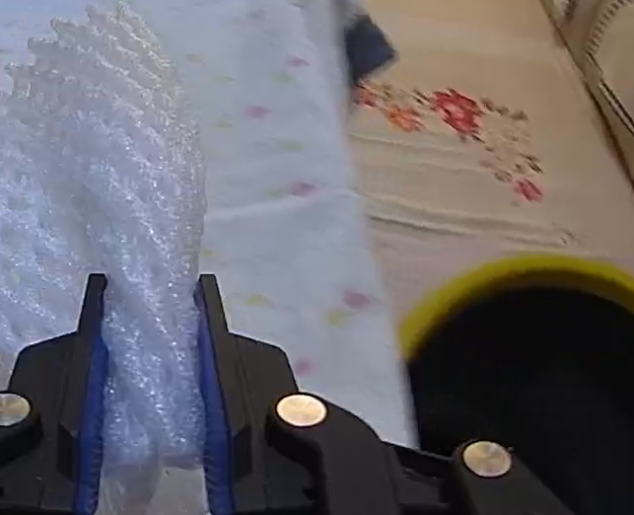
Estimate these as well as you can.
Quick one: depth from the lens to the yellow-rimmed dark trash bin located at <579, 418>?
I'd estimate 37 centimeters.
